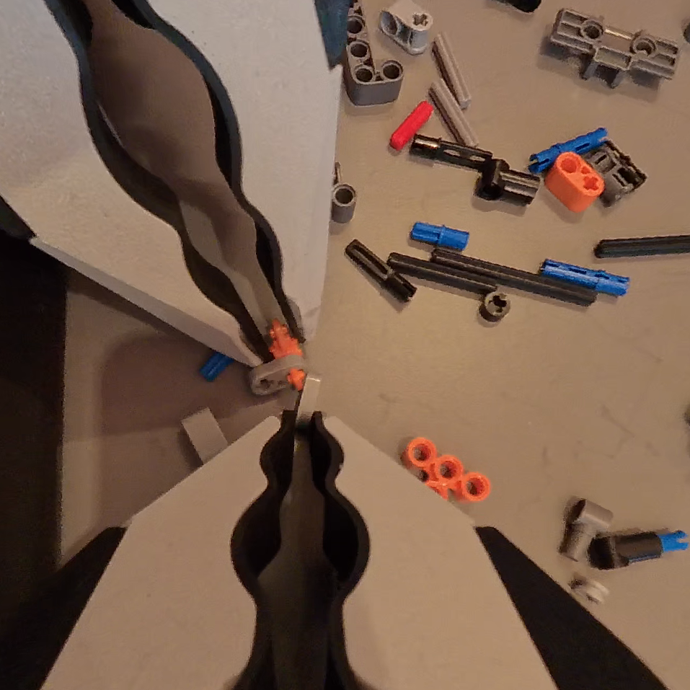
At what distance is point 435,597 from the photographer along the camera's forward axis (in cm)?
7.7

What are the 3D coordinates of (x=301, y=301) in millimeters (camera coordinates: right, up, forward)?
(-11, 8, 140)

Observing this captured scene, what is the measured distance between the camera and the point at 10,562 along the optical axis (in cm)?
11.7

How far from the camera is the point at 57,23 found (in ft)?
0.310

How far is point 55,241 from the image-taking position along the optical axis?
11.1cm

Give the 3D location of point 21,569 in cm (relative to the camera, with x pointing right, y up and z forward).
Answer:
(-7.3, -5.1, 11.8)

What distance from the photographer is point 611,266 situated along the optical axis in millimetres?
183

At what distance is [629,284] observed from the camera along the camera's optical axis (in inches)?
7.14

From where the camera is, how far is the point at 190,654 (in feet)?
0.212

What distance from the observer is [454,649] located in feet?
0.224

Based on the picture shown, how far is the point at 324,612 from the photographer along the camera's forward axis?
5.37 inches

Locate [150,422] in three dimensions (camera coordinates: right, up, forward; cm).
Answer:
(-5.2, -2.2, 15.0)
